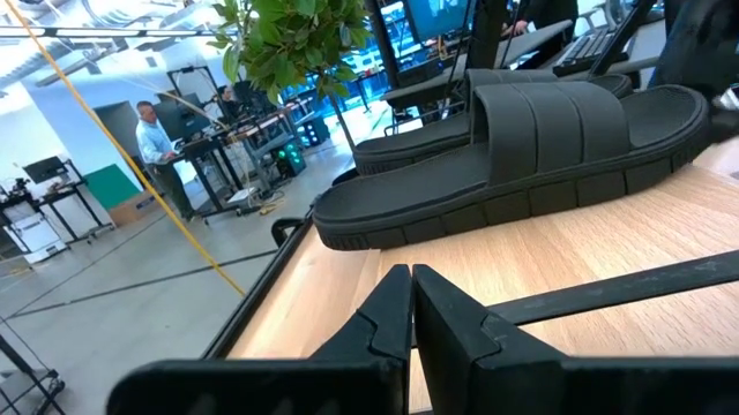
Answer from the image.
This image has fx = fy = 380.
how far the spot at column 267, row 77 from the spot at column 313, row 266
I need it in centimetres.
~30.2 centimetres
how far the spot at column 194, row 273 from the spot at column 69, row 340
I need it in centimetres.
~98.3 centimetres
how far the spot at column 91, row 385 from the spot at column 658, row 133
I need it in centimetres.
~288.7 centimetres
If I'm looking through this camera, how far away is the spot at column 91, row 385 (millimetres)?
~2181 millimetres
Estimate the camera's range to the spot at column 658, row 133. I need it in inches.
~8.8 inches
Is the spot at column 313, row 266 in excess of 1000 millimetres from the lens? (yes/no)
No
